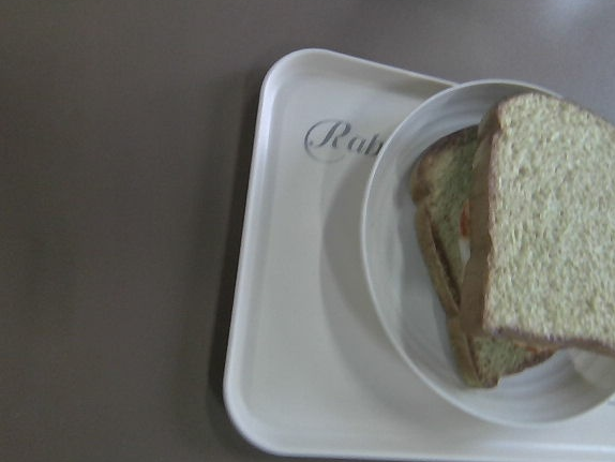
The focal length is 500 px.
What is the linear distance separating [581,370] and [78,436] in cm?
28.7

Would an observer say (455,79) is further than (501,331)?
Yes

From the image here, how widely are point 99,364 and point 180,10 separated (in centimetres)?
19.9

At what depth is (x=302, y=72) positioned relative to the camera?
0.301 meters

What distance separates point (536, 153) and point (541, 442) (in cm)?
16.9

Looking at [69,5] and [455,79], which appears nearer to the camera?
[69,5]

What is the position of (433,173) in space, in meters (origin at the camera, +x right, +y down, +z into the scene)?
(0.074, -0.034, 0.292)

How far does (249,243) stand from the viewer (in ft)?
0.872

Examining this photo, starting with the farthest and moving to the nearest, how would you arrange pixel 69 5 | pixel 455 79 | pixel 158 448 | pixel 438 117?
pixel 455 79 > pixel 438 117 > pixel 69 5 > pixel 158 448

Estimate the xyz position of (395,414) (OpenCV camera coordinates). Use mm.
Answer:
(48, 100, 273)

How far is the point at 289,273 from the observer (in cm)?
27.2

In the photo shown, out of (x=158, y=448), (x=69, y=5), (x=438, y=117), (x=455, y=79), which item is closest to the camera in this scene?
(x=158, y=448)

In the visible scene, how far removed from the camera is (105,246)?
248mm

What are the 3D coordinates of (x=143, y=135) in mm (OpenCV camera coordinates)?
(-88, -51, 267)

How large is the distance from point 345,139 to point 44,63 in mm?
169

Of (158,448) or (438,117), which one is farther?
(438,117)

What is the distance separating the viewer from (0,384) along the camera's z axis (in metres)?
0.225

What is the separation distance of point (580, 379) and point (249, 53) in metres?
0.283

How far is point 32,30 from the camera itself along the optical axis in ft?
0.855

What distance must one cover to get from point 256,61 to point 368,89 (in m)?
0.071

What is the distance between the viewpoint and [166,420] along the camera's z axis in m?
0.242

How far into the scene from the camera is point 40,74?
0.257 metres

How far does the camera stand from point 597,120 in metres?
0.297
